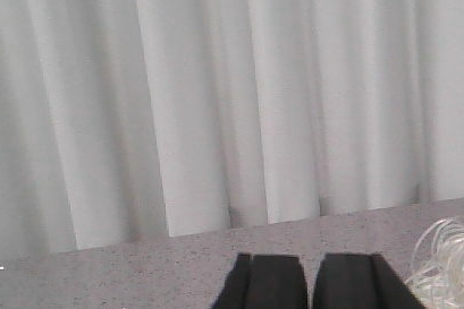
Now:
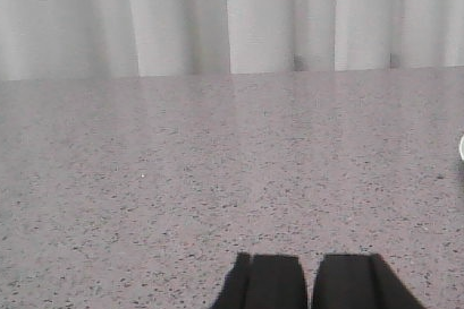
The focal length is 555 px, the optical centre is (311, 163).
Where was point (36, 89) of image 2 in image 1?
out of view
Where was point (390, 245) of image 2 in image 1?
out of view
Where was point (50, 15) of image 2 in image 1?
out of view
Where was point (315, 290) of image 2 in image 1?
on the gripper
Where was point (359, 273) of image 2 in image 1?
on the gripper
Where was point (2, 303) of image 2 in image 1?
out of view
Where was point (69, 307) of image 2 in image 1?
out of view
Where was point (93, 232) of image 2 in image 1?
out of view
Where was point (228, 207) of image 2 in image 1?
out of view
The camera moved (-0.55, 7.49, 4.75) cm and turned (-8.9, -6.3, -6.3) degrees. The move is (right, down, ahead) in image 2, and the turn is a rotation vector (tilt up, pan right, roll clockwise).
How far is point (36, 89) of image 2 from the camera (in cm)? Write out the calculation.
In image 1: out of view, so can't triangulate
Depth by eye: about 65.8 cm
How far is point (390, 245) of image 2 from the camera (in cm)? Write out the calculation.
In image 1: out of view, so can't triangulate
Depth by eye: about 30.4 cm
